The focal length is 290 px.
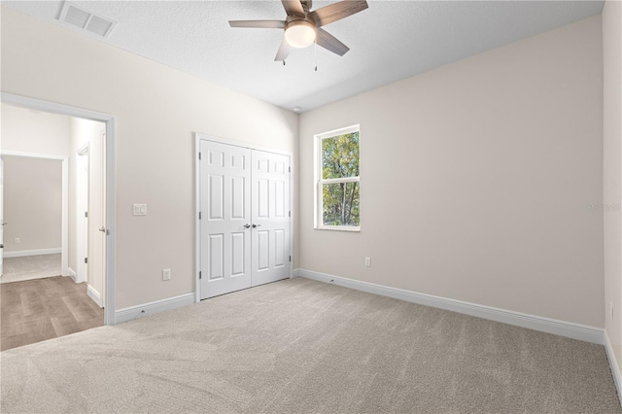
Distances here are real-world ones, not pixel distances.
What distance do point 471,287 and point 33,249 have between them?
9995mm

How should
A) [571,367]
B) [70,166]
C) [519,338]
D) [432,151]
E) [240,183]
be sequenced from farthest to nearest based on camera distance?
1. [70,166]
2. [240,183]
3. [432,151]
4. [519,338]
5. [571,367]

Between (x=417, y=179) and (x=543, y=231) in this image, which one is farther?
(x=417, y=179)

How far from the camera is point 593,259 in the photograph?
2498 millimetres

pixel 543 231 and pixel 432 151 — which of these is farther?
pixel 432 151

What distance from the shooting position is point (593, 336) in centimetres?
248

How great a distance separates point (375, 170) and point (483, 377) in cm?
266

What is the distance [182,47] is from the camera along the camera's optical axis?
9.70ft

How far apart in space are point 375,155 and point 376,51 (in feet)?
4.43

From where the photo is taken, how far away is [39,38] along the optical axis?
254 centimetres

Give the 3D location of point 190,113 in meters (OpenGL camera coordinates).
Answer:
(-1.53, 1.18, -3.60)

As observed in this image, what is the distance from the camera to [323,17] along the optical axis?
2.13 metres

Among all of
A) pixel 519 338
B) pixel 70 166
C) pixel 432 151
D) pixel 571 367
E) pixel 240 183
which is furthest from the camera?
pixel 70 166

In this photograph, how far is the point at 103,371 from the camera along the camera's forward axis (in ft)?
6.84

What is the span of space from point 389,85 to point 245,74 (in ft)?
6.22

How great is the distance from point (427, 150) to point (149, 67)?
11.1ft

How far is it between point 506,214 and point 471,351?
4.68 feet

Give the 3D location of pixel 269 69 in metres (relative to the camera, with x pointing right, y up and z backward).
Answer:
(-0.50, 1.65, -3.43)

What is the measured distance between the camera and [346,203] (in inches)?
177

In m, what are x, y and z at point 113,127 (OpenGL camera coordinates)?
(-2.06, 0.83, -2.98)

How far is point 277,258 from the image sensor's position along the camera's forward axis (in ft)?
15.3

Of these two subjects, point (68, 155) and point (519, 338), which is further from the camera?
point (68, 155)

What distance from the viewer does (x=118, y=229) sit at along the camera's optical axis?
2.99 m
